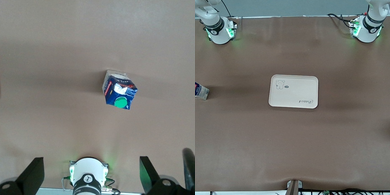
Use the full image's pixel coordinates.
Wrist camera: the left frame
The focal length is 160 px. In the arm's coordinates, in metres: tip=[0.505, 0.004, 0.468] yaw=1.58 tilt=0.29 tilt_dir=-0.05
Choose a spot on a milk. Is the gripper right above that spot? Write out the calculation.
Milk: pixel (120, 91)
Spot straight below the gripper: (100, 65)
Error right in the image ~ 0.055 m
Error up in the image ~ -0.028 m
Image right, in the arm's axes = (cos(yaw), sin(yaw)) = (cos(1.58), sin(1.58)) = (-0.009, 1.000)
Image up, in the arm's axes = (-sin(yaw), cos(yaw)) = (-1.000, -0.009)
Move = error right * image right + error up * image up = 0.055 * (-0.009, 1.000) + (-0.028) * (-1.000, -0.009) = (0.028, 0.055) m
Target = tip + move = (0.505, 0.004) + (0.028, 0.055) = (0.533, 0.059) m
Distance to move = sqrt(0.028**2 + 0.055**2) = 0.062 m
Lined up (within 0.02 m)? 0.062 >= 0.02, so no
